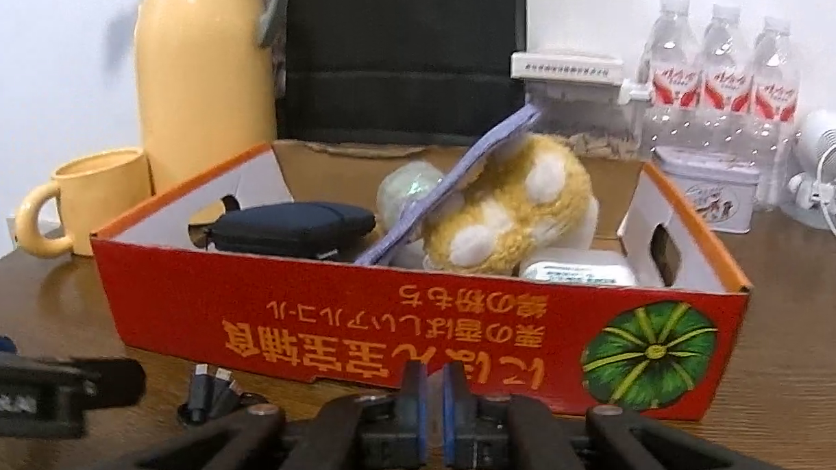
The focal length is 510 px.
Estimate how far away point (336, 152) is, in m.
0.419
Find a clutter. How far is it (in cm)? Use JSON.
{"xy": [719, 186], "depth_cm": 41.9}
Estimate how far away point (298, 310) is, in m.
0.217
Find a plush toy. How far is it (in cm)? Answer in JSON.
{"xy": [528, 201], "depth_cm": 25.7}
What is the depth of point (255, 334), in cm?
23.0
